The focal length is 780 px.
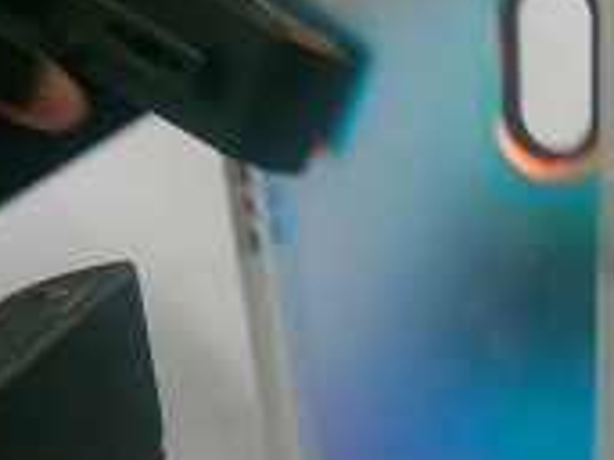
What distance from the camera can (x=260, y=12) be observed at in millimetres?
131

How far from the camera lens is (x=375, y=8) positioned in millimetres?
131

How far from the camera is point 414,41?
0.128m

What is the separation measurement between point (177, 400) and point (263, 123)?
206mm

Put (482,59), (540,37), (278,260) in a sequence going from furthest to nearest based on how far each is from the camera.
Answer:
(540,37)
(278,260)
(482,59)

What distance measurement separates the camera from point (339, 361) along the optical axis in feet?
0.497

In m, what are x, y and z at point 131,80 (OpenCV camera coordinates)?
(-0.027, -0.024, 0.138)

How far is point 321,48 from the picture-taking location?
131mm

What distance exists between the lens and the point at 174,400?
0.317m

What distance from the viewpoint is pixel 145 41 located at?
0.442ft

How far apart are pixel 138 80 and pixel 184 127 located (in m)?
0.010

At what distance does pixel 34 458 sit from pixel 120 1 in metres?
0.082

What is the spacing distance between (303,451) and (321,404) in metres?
0.013

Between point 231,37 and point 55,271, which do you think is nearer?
point 231,37

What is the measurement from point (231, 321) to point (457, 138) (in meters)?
0.224

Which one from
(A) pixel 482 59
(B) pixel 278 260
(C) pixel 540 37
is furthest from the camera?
(C) pixel 540 37

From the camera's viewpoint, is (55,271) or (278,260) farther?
(55,271)

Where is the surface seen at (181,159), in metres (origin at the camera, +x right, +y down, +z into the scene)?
(-0.064, -0.037, 0.451)

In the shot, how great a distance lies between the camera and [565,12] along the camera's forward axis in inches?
16.16

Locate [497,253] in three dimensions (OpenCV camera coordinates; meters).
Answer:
(0.032, 0.004, 0.127)

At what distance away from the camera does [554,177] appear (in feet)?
0.388

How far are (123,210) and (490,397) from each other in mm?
325
